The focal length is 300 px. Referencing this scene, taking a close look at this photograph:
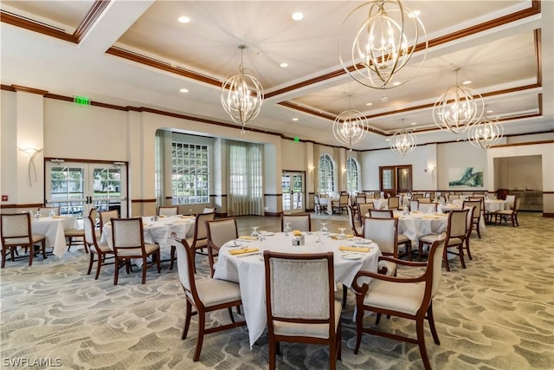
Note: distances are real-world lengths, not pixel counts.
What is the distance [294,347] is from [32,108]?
25.5 ft

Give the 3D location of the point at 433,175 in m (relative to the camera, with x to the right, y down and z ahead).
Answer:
(8.15, -0.50, 15.56)

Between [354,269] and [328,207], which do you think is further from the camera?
[328,207]

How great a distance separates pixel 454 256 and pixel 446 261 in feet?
3.73

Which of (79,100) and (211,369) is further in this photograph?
(79,100)

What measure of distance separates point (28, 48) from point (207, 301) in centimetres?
529

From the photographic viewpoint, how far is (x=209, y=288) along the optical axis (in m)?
2.61

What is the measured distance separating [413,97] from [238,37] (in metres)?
6.00

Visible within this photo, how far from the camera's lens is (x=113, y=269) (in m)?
4.96

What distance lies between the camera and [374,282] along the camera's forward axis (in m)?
2.63

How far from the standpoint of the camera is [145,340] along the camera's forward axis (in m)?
2.70

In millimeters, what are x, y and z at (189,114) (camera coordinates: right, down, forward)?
(-2778, -2217, 9430)

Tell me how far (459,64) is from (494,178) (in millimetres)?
8350

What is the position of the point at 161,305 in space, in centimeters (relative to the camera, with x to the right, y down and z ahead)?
(-134, 140, 347)

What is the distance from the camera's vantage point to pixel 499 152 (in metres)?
12.1

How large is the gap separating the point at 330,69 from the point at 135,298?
541 cm

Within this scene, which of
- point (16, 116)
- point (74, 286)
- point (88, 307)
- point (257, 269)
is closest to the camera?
point (257, 269)

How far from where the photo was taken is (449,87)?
7.74 metres

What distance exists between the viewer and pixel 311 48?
5309mm

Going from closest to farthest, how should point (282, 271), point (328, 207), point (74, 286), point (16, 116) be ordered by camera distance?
point (282, 271) < point (74, 286) < point (16, 116) < point (328, 207)

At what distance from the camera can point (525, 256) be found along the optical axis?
546cm

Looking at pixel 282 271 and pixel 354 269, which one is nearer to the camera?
pixel 282 271

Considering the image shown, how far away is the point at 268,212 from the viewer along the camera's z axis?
43.2ft
